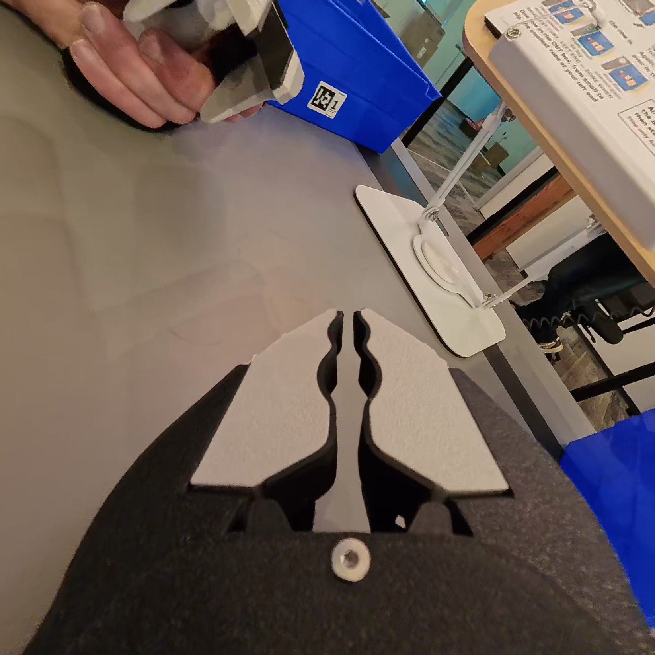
i need the depth for the instruction board located at [611, 102]
1: 248 mm
2: 62 mm
3: 31 mm
4: 124 mm
Answer: 1
Work out how far the surface at [436, 37] is from the camera's viewpoint.
1: 1584 mm
2: 4816 mm
3: 3325 mm
4: 2295 mm
Answer: 2
Please report the distance between the lens and the surface at [89, 451].
1: 187 mm
2: 77 mm
3: 120 mm
Answer: 3
The blue bin located at [351, 64] — depth?
1: 1129 mm
2: 621 mm
3: 188 mm
4: 342 mm
Answer: 4
From this vantage point, how far off is the surface at [237, 108]?
1: 115 mm
2: 173 mm
Answer: 2
The surface at [118, 517] vs the surface at [195, 18]: is the first one nearer the camera?
1: No
2: Yes
Answer: 2
